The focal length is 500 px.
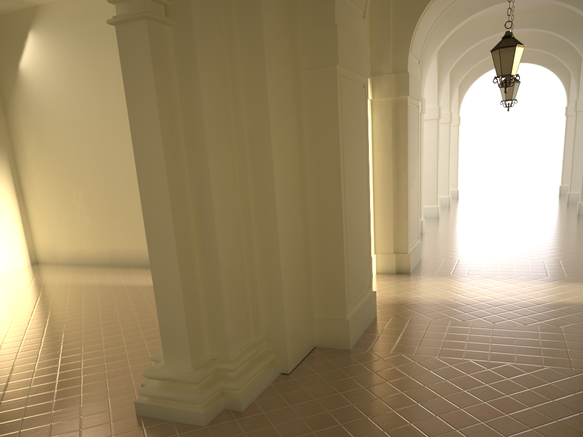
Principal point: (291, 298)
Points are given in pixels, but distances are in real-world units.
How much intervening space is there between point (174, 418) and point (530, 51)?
24741mm

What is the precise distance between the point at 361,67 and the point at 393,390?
4.27 metres

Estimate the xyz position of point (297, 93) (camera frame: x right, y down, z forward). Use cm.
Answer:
(7, -244, 596)

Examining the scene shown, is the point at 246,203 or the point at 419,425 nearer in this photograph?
the point at 419,425

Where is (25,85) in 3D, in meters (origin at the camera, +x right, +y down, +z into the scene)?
(-7.17, -5.75, 13.46)

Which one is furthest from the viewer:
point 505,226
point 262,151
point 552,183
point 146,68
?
point 552,183

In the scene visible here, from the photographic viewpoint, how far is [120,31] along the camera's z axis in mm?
4481

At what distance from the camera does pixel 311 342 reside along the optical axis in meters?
6.80

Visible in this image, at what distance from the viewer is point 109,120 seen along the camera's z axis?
12708 millimetres

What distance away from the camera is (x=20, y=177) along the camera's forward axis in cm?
1446

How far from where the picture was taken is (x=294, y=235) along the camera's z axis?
6065 mm

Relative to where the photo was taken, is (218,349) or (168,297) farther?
(218,349)

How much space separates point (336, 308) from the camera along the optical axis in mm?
6718

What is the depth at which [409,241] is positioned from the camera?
1073 cm

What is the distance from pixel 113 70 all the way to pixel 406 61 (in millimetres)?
7193

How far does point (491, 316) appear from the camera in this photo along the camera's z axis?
770 centimetres

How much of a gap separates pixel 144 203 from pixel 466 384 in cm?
393

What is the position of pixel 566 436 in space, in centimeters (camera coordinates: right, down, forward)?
(246, 123, 445)

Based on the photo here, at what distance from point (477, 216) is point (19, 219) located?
50.5 ft

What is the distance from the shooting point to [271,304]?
19.5 ft

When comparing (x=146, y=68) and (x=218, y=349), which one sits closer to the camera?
(x=146, y=68)

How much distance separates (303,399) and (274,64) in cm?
364

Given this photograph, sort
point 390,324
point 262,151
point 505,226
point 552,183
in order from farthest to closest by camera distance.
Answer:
1. point 552,183
2. point 505,226
3. point 390,324
4. point 262,151
